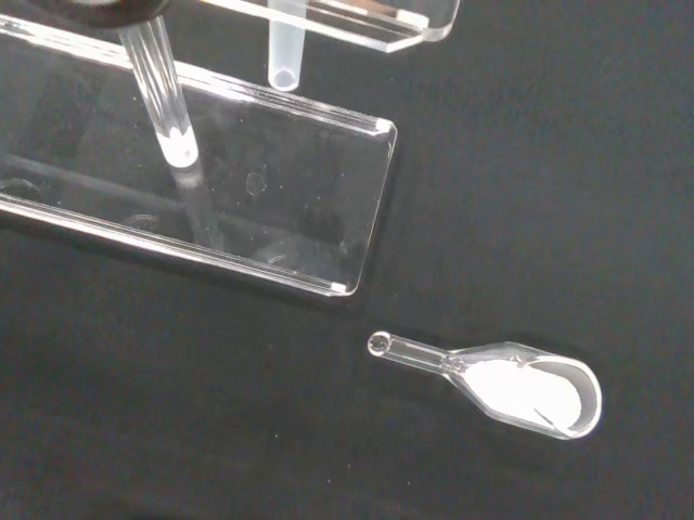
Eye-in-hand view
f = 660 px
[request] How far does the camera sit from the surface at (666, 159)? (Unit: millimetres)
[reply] 358 millimetres
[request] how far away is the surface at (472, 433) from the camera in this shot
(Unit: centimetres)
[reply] 30.2 centimetres
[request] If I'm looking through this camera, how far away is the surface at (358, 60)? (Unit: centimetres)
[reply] 35.7 centimetres
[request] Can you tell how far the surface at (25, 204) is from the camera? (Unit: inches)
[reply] 12.3 inches
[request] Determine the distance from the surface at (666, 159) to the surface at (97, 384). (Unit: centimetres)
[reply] 30.7 centimetres
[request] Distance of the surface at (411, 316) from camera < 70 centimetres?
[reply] yes
